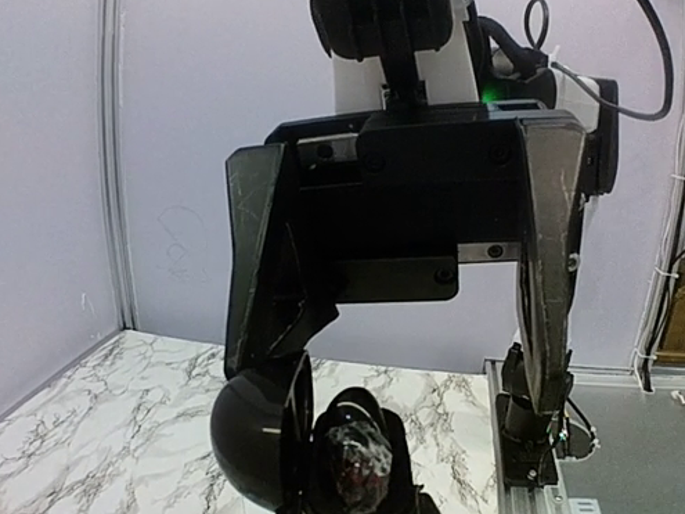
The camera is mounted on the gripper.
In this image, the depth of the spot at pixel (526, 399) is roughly 544 mm.
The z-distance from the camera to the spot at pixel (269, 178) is 135 mm.
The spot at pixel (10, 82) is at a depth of 572 mm.
